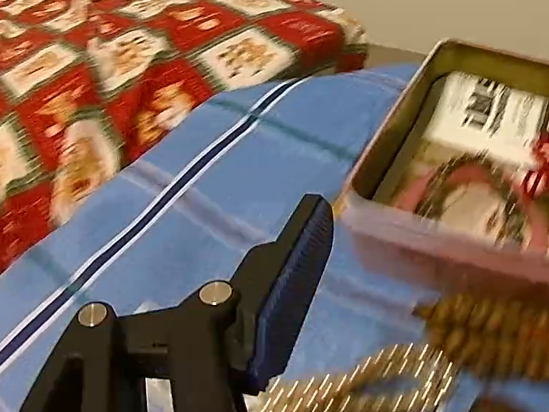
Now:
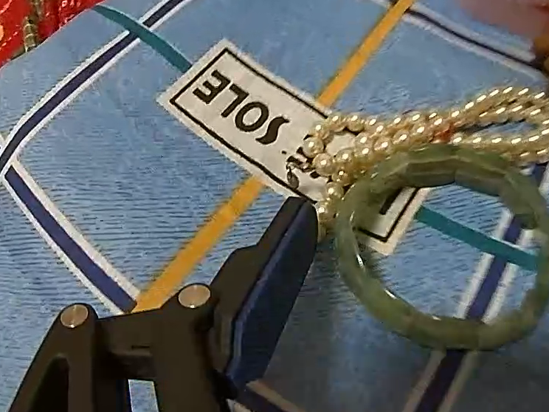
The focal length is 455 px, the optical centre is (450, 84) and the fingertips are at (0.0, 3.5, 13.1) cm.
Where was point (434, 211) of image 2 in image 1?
out of view
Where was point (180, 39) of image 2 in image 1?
[108, 298]
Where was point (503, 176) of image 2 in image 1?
out of view
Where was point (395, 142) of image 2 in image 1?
[293, 408]
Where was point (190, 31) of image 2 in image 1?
[116, 291]
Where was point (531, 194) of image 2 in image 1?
out of view
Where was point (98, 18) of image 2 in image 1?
[37, 270]
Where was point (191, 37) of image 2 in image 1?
[118, 296]
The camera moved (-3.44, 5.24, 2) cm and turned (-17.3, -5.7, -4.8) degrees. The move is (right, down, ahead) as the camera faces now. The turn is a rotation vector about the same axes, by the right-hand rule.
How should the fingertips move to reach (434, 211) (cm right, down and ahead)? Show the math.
In image 1: out of view, so can't triangulate
Depth: about 14.2 cm
Right of the camera = (x - centre x) * depth / focal length = (434 - 450) * 14.2 / 455 = -0.5 cm
Down from the camera = (y - centre y) * depth / focal length = (211 - 84) * 14.2 / 455 = 4.0 cm
Offset = (right, down, depth) - fingertips = (-0.5, 4.0, 14.2) - (0.0, 3.5, 13.1) = (-0.5, 0.5, 1.1) cm
Between the fingers? maybe
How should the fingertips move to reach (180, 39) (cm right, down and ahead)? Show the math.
In image 1: (108, 298)
Lens distortion: too large to triangulate
Depth: about 15.5 cm
Right of the camera: about -10.6 cm
Down from the camera: about -1.8 cm
Offset = (right, down, depth) - fingertips = (-10.6, -1.8, 15.5) - (0.0, 3.5, 13.1) = (-10.6, -5.3, 2.4) cm
Between the fingers? no
